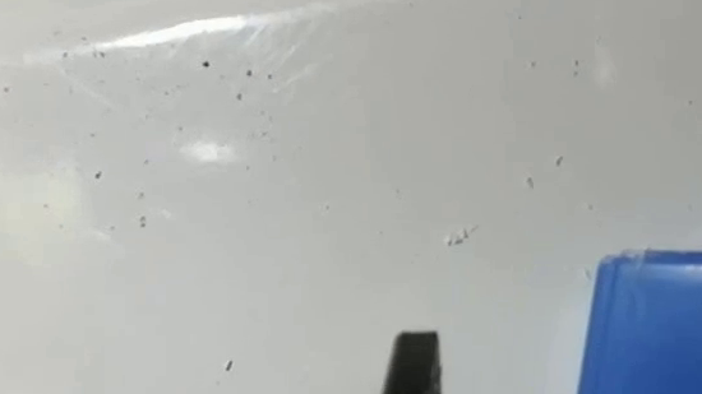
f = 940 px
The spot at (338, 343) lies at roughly 0.253 m from the camera.
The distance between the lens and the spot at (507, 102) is 0.244 m.
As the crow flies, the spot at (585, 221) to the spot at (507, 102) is 0.037 m.
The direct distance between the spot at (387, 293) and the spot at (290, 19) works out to 0.080 m.
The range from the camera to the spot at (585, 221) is 0.234 m.
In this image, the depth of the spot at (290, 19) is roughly 0.266 m.
